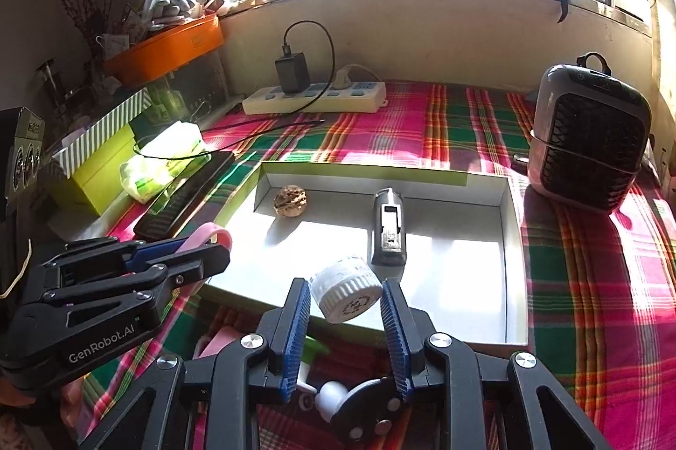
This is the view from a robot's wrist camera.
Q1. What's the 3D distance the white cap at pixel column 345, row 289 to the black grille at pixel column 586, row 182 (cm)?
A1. Just about 24.2 centimetres.

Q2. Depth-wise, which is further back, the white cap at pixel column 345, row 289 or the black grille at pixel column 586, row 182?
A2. Looks like the black grille.

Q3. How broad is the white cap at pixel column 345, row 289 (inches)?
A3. Approximately 1.0 inches.

